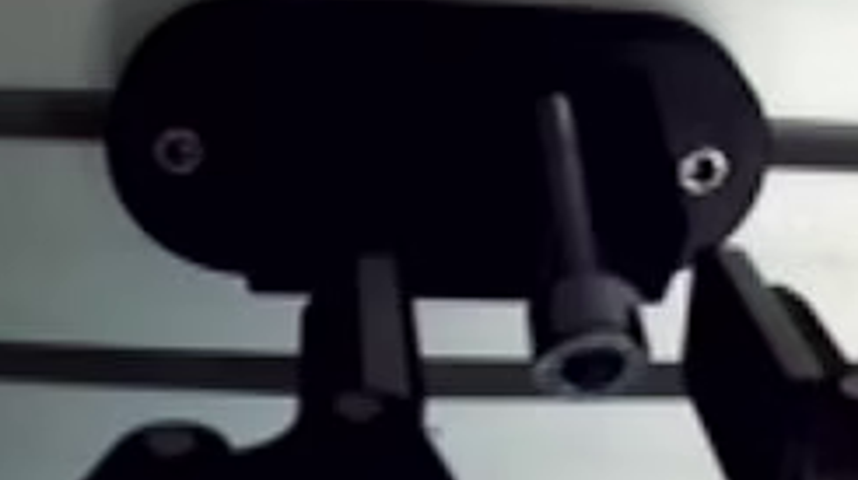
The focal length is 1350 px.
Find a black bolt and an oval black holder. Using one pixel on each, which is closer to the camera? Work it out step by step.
Black bolt: pixel (583, 257), depth ≈ 17.6 cm
Oval black holder: pixel (278, 134), depth ≈ 20.1 cm
Comparison: 17.6 < 20.1
Closer: black bolt
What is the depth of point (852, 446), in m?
0.126
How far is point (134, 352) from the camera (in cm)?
24.3
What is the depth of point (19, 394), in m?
0.241
